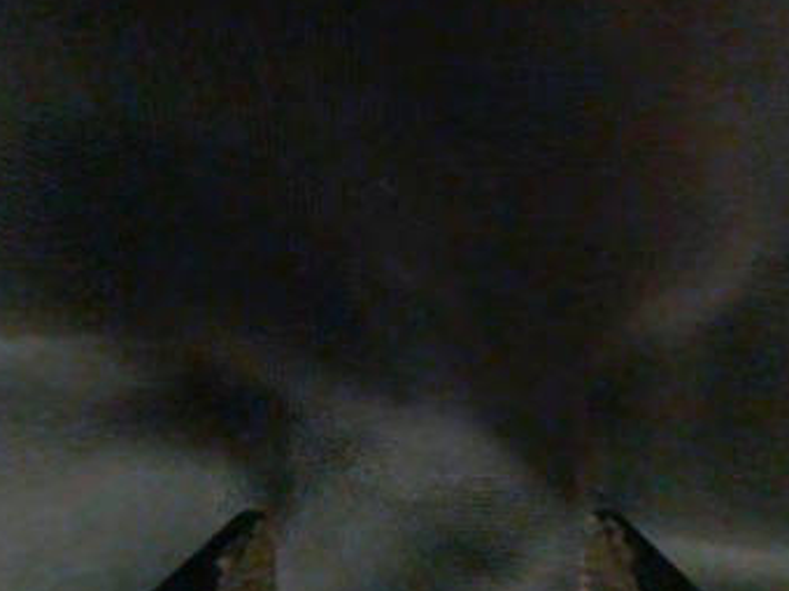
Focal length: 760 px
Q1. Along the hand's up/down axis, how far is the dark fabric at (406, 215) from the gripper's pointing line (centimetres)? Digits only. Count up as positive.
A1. 4

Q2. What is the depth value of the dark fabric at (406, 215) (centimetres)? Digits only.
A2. 9

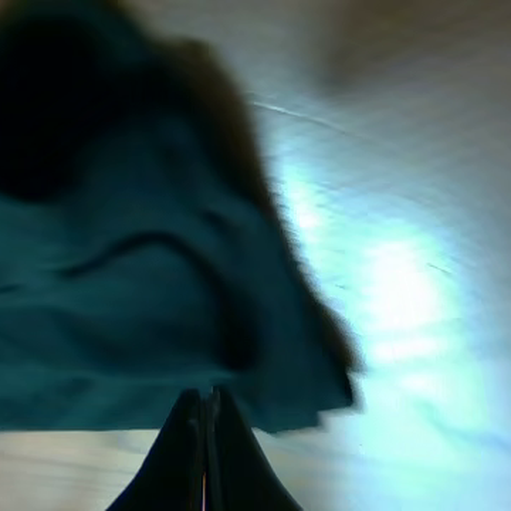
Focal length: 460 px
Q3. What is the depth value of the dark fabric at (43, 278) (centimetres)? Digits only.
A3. 19

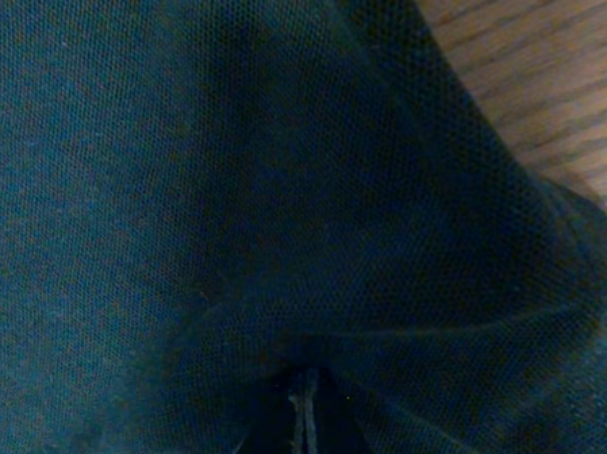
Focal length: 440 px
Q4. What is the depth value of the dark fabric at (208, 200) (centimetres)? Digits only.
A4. 9

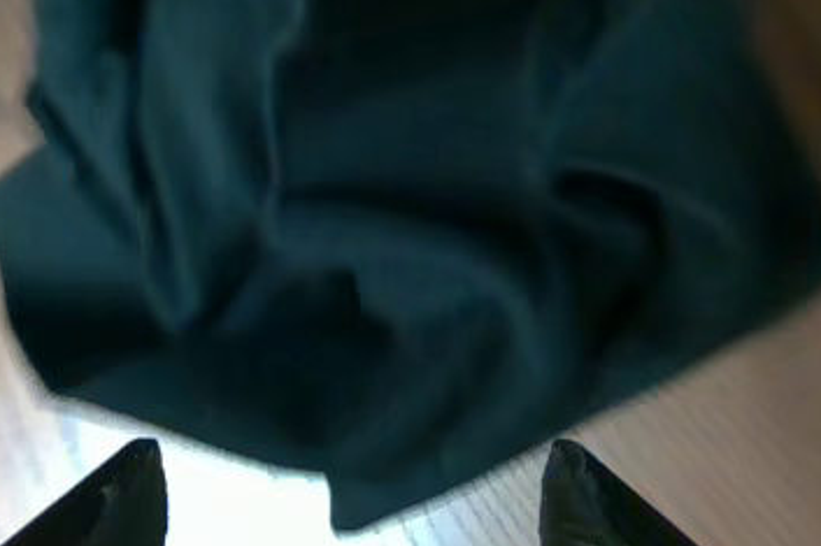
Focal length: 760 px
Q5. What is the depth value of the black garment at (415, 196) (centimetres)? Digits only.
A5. 18

